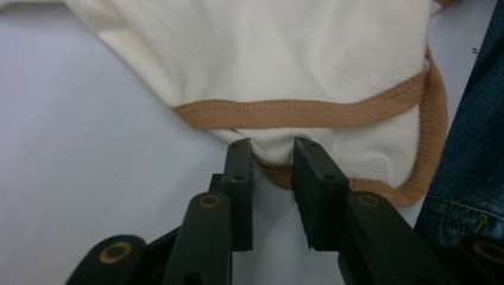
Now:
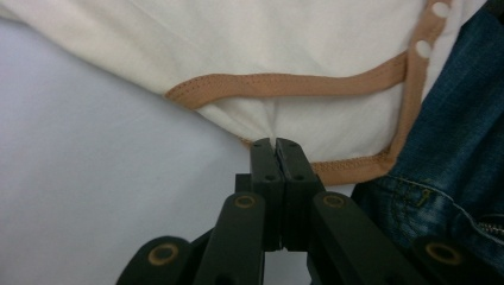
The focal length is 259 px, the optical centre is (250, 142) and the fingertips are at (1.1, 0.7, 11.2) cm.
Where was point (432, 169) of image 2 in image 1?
[486, 191]
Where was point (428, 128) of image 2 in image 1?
[476, 145]
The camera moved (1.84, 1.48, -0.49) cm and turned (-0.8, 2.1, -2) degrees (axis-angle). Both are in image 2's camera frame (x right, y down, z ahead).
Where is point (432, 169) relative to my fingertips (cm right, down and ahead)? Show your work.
In image 1: (486, 191)
Lens distortion: small
Without the rotation = (486, 191) rotated by (0.8, -2.1, 2) degrees = (467, 194)
Disparity in x = 467 − 432 = 35 px
Pixels from centre = 467 − 250 = 217 px
Depth = (focal length × move right − pixels from centre × move ahead) ÷ disparity = (259 × 1.84 − 217 × (-0.49)) ÷ 35 = (476.56 − (-106.33)) ÷ 35 = 582.89 ÷ 35 = 16.7 cm
Right of the camera ≈ 11.9 cm
Down from the camera ≈ 1.8 cm
Offset = (right, down, depth) − fingertips = (11.9, 1.8, 16.7) − (1.1, 0.7, 11.2) = (10.8, 1.1, 5.5) cm
Is that point where the fingertips would close? no
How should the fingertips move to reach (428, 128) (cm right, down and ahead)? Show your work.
In image 1: (476, 145)
Lens distortion: small
Without the rotation = (476, 145) rotated by (0.8, -2.1, 2) degrees = (460, 149)
Disparity in x = 460 − 428 = 32 px
Pixels from centre = 460 − 250 = 210 px
Depth = (focal length × move right − pixels from centre × move ahead) ÷ disparity = (259 × 1.84 − 210 × (-0.49)) ÷ 32 = (476.56 − (-102.9)) ÷ 32 = 579.46 ÷ 32 = 18.1 cm
Right of the camera ≈ 12.6 cm
Down from the camera ≈ -1.0 cm
Offset = (right, down, depth) − fingertips = (12.6, -1.0, 18.1) − (1.1, 0.7, 11.2) = (11.5, -1.7, 6.9) cm
Is that point where the fingertips would close? no
